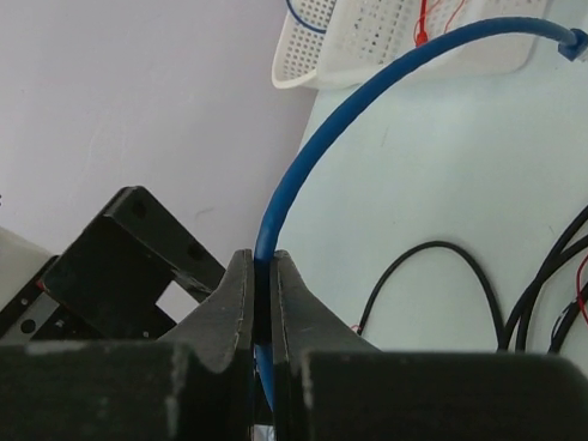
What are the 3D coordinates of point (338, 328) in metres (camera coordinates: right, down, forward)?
(0.008, 0.019, 0.084)

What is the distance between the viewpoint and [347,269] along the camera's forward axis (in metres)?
0.60

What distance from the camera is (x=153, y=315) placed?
23.1 centimetres

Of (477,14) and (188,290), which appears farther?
(477,14)

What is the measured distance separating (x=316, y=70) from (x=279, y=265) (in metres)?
0.50

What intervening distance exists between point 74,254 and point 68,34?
61.4cm

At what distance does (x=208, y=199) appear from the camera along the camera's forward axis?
0.83m

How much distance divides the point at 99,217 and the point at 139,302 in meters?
0.04

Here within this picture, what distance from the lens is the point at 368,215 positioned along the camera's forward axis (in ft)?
1.94

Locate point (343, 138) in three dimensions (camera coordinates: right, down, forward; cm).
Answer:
(7.2, -12.2, 69.5)

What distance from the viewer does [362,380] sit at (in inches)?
1.28

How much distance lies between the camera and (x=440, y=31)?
0.54 meters

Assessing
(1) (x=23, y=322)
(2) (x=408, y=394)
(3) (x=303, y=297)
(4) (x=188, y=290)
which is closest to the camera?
(2) (x=408, y=394)

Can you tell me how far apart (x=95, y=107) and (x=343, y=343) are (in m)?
0.75

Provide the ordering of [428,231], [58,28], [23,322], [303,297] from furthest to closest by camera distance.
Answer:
[58,28] → [428,231] → [23,322] → [303,297]

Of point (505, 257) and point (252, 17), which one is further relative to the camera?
point (252, 17)

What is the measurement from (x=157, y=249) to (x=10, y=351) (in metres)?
0.18

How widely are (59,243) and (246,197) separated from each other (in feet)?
1.07

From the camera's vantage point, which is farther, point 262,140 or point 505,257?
point 262,140

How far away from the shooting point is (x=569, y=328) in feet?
1.12

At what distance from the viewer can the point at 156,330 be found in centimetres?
23.3

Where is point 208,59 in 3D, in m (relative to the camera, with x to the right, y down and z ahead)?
(-0.144, -0.272, 0.774)

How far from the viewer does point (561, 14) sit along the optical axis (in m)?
0.41
